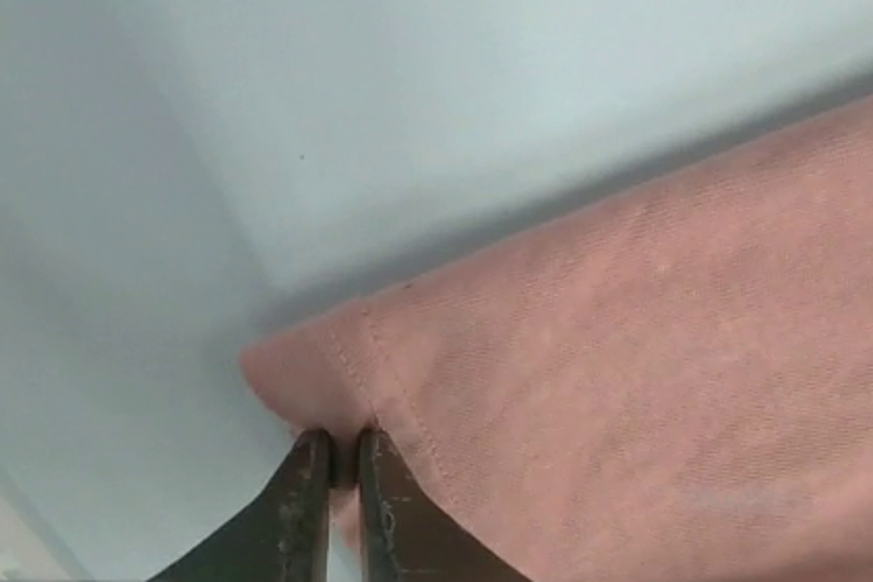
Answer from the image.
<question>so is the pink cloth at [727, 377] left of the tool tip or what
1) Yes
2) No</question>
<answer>2)</answer>
